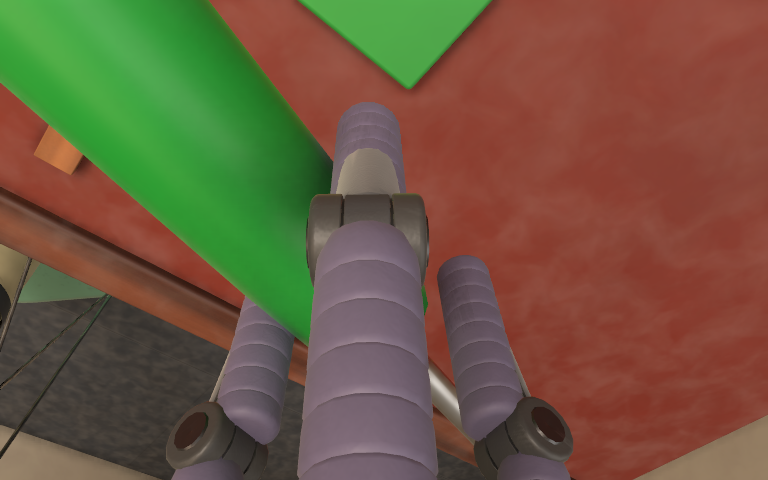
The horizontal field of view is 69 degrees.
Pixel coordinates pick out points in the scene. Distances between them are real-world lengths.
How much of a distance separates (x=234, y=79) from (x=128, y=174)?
23 mm

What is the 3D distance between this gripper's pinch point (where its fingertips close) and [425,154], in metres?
0.301

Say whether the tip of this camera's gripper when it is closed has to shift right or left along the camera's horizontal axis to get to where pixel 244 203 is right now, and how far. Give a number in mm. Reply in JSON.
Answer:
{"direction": "left", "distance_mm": 21}

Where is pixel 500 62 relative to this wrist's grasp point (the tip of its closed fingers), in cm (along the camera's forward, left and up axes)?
(24.7, -8.2, 12.5)

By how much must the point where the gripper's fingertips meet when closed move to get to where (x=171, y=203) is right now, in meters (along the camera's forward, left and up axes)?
(-0.037, 0.033, 0.011)

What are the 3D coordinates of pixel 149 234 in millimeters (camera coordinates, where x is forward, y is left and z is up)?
(463, 194, 5)

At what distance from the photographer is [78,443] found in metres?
1.913

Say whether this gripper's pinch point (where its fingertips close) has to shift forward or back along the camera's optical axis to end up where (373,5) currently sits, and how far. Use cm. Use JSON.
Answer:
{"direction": "forward", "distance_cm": 21.5}

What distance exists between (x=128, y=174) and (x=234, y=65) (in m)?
0.025

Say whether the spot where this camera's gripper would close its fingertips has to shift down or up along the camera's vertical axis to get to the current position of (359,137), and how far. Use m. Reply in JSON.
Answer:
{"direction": "up", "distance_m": 0.024}

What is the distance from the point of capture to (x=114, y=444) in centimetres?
192.2

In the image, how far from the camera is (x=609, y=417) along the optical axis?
644 millimetres

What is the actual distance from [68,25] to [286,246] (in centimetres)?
4.8

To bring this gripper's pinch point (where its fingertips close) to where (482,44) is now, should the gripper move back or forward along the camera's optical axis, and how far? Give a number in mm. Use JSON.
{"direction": "forward", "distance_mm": 239}

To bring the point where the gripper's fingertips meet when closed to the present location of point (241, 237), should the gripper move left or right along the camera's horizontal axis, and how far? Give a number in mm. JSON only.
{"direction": "left", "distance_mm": 22}

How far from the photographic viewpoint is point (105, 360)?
64.93 inches

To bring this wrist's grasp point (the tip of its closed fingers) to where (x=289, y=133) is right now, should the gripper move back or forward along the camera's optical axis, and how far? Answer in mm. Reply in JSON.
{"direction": "back", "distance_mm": 32}

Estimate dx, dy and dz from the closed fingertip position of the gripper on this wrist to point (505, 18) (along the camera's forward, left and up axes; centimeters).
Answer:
(22.9, -8.2, 14.8)

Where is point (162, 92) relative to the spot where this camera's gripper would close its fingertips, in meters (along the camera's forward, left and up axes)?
(-0.048, 0.030, 0.027)

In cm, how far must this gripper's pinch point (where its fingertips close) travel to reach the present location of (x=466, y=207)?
33.1
